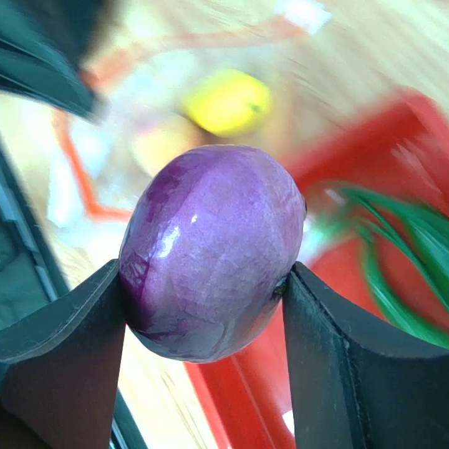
- Width of the purple onion @ (211, 242) please. Tell me briefly.
- Maybe 5.3cm.
- Which one's nearer, the yellow oval fruit @ (228, 105) or the purple onion @ (211, 242)? Answer in a sentence.
- The purple onion sits closer.
